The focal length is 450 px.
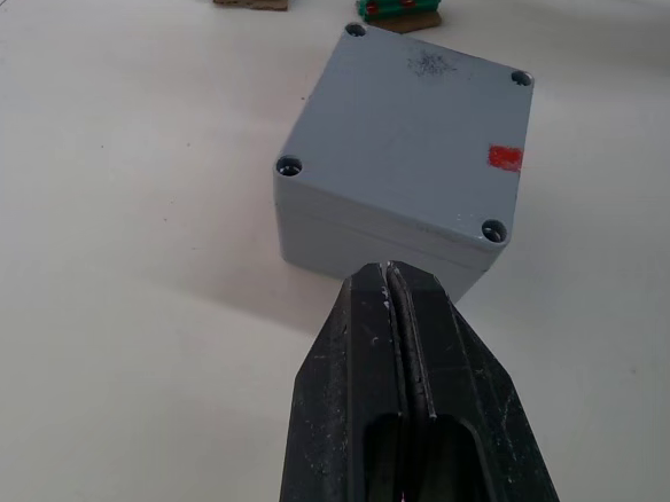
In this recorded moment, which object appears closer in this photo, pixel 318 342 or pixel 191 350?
pixel 318 342

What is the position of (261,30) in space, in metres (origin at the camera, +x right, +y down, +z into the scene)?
(-0.039, -0.116, 0.235)

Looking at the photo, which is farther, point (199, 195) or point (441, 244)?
point (199, 195)

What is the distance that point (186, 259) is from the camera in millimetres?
171

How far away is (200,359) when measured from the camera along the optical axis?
155 mm

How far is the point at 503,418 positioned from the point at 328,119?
0.337 feet

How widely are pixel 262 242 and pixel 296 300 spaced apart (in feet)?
0.090

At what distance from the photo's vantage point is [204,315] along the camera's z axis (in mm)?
162

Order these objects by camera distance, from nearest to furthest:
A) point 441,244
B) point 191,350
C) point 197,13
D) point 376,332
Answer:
point 376,332, point 441,244, point 191,350, point 197,13

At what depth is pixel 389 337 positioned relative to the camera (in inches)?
2.69

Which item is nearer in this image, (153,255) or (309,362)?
(309,362)

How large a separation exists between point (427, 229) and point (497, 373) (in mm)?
64

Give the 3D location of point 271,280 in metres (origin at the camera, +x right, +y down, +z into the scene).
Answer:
(-0.024, 0.011, 0.169)

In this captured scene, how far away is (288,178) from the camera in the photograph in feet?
0.414

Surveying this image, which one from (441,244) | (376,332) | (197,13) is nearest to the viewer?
(376,332)

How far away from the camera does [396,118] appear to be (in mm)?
139

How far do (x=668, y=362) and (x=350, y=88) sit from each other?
15.5cm

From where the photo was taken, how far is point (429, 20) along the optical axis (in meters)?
0.244

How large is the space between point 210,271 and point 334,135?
0.072 metres

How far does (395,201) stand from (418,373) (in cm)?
6.9

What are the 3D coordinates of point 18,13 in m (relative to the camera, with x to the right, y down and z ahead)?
(-0.163, -0.123, 0.230)

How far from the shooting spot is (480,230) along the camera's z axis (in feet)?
0.401

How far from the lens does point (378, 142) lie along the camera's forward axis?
0.134 meters
